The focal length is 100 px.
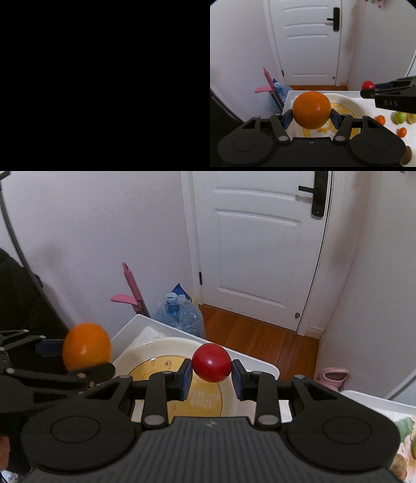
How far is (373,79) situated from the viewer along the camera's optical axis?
67.4cm

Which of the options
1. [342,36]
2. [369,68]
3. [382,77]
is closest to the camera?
[382,77]

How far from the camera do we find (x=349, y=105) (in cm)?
28.6

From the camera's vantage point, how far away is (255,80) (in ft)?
2.544

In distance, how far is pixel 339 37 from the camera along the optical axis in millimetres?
939

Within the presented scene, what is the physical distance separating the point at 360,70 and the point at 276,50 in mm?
1010

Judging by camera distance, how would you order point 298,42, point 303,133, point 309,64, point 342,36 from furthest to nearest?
point 309,64 > point 298,42 > point 342,36 > point 303,133

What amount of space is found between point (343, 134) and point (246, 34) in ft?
2.895

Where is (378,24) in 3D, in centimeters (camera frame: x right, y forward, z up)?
(48.6, 44.6, 47.0)

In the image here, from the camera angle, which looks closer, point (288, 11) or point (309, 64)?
point (288, 11)

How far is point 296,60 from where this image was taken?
3.911ft

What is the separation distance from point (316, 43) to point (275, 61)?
0.583m

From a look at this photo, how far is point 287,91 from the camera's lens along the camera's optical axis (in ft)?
2.844

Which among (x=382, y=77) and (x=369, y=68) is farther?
(x=369, y=68)

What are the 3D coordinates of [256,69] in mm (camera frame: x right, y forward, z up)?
(-520, 790, 185)

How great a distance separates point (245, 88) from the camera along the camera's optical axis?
62.8cm

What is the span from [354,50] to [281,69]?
1.004 meters

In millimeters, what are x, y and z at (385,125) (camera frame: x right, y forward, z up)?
(250, 235, -125)

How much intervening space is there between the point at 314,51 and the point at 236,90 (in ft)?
3.031

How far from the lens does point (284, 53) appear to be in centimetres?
111.8

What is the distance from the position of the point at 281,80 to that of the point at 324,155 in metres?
1.447

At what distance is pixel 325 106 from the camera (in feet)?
0.417

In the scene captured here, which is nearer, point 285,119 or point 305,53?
point 285,119
